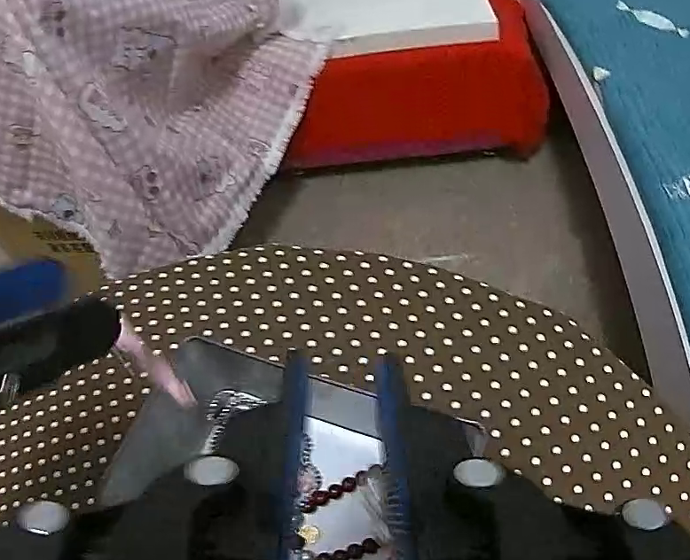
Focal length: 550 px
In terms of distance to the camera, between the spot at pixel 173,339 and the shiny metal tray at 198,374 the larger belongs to the spot at pixel 173,339.
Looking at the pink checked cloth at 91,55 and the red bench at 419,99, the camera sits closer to the pink checked cloth.
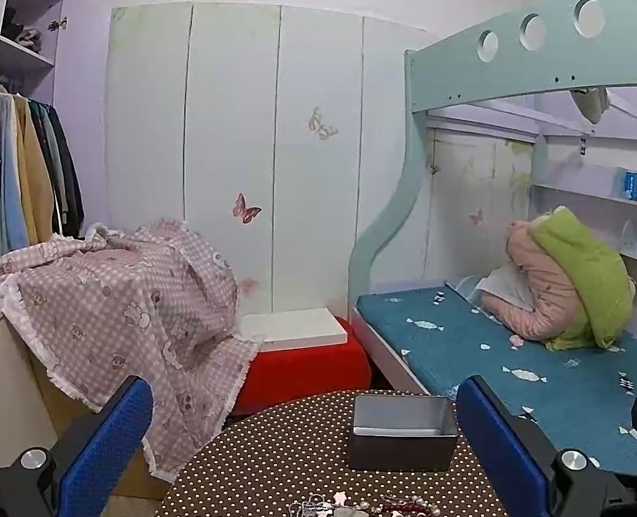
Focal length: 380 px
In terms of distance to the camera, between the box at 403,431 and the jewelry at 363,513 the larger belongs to the box.
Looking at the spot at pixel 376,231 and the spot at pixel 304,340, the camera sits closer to the spot at pixel 304,340.
